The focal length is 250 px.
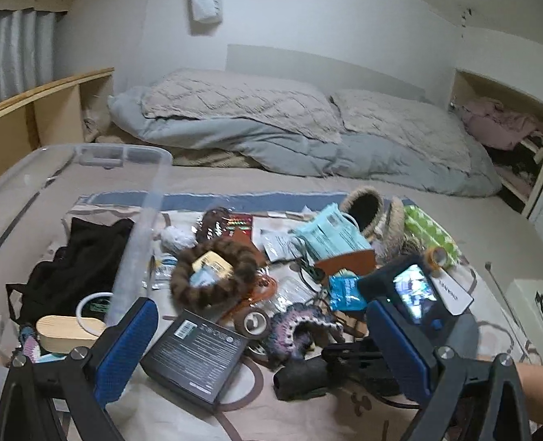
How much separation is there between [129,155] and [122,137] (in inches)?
16.57

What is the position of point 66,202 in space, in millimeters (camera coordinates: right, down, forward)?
(-522, -51, 481)

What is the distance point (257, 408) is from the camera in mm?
235

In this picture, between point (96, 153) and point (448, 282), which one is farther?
point (448, 282)

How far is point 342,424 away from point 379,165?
79.9 cm

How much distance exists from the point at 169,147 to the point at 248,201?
0.34 m

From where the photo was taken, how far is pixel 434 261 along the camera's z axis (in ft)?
1.28

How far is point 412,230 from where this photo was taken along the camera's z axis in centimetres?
45.8

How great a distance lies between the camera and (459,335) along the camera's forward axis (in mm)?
145

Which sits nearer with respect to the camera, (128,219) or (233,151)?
(128,219)

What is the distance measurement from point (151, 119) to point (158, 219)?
15.53 inches

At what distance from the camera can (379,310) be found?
9.6cm

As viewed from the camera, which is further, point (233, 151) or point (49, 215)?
point (233, 151)

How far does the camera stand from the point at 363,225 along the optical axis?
0.51 meters

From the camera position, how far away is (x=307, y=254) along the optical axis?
0.45 metres

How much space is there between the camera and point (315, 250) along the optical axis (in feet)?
1.42

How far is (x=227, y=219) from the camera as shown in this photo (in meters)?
0.48

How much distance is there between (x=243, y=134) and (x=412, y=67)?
3.725 ft

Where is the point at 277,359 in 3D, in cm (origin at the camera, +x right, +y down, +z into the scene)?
(0.9, 17.3, 27.7)

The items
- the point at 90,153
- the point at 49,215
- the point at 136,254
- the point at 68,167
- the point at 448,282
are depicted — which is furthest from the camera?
the point at 68,167

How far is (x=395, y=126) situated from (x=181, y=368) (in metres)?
1.02

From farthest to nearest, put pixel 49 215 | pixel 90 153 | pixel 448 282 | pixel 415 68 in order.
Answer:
1. pixel 415 68
2. pixel 49 215
3. pixel 448 282
4. pixel 90 153

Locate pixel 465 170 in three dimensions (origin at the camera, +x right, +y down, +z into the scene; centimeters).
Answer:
(87.7, -23.3, 86.0)
